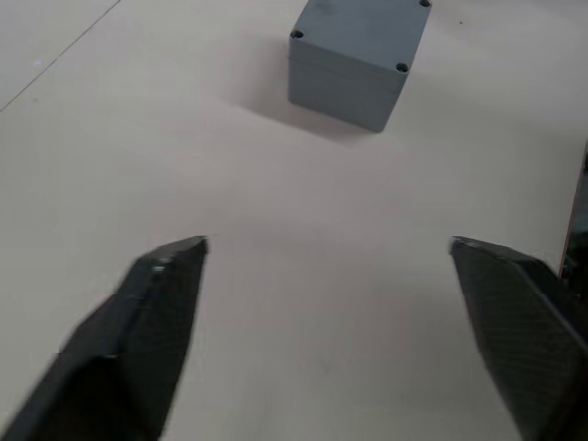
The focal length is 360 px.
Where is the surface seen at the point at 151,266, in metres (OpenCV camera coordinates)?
(-0.029, 0.009, 0.071)

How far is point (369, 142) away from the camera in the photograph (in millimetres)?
260

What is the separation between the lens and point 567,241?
0.787 feet

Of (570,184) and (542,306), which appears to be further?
(570,184)

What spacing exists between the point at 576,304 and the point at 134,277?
0.08 metres

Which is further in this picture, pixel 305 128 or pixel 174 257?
pixel 305 128

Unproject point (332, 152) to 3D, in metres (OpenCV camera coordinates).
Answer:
(0.025, -0.048, 0.254)

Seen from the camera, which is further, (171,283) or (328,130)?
(328,130)

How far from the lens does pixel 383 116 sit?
0.25 metres

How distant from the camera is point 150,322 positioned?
6.3cm

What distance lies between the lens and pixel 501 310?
75 mm

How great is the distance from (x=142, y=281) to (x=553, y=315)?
7.4 centimetres

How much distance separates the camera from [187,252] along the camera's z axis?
0.274ft

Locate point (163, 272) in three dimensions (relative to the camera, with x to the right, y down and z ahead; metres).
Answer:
(-0.026, 0.010, 0.070)

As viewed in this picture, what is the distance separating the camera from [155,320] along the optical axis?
0.212 feet

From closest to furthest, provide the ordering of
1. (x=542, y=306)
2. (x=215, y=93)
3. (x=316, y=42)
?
(x=542, y=306), (x=316, y=42), (x=215, y=93)

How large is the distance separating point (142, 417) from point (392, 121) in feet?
0.83

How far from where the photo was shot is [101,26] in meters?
0.28

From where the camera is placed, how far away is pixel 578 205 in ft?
0.84

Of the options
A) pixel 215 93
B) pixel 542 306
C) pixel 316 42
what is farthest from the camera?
pixel 215 93

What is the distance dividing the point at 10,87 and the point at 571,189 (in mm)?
418

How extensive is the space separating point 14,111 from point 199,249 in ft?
0.81

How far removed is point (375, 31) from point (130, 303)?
0.761ft
